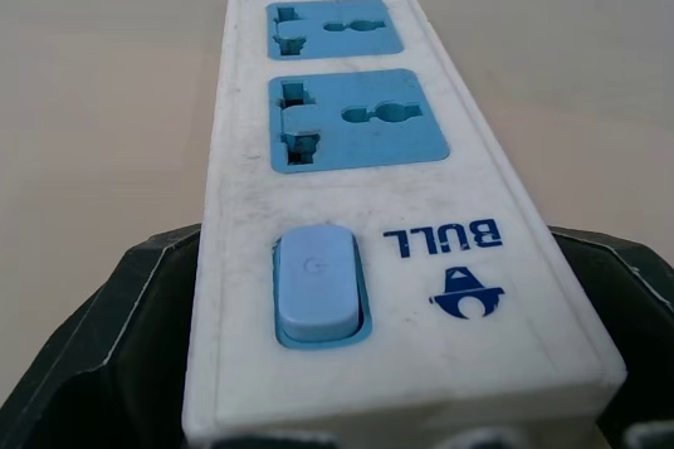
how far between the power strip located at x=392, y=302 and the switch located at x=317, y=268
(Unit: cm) 1.1
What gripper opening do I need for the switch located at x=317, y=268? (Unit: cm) 1.0
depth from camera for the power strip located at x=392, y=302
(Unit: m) 0.067
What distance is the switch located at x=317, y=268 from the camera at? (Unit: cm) 6.7
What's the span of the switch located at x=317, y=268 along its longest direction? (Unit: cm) 1.6
